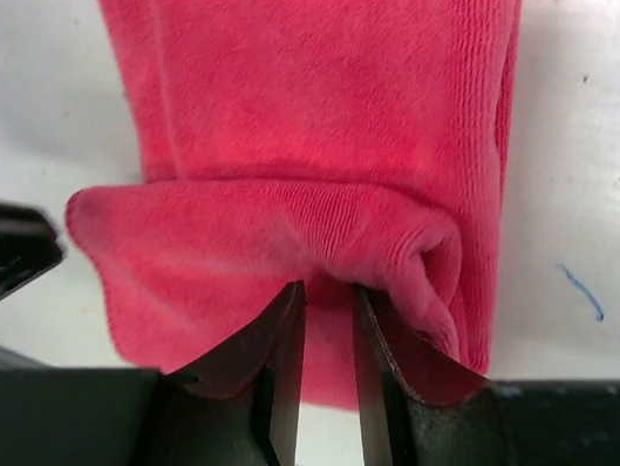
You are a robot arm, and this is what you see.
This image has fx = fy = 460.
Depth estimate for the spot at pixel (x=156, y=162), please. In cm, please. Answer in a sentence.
The range from the camera to the spot at pixel (x=156, y=162) is 18 centimeters.
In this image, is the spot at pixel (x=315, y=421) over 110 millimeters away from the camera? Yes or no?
yes
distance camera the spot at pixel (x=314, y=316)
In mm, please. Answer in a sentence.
Along the camera's viewing axis, the spot at pixel (x=314, y=316) is 151 millimeters out.
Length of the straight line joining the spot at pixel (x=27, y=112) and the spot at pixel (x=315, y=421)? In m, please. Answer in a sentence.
The 3D distance between the spot at pixel (x=27, y=112) and the spot at pixel (x=315, y=421) comes to 0.20 meters.
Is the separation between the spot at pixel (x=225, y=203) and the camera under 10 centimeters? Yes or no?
no
